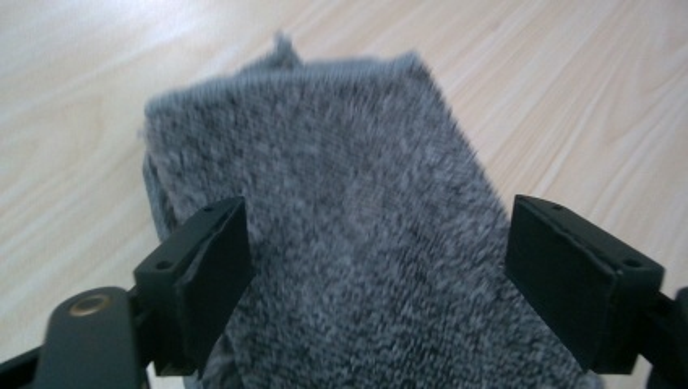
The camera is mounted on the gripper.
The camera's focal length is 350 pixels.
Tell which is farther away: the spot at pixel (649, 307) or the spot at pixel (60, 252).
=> the spot at pixel (60, 252)
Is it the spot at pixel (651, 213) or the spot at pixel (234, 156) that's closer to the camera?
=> the spot at pixel (234, 156)
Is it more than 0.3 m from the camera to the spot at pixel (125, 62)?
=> no
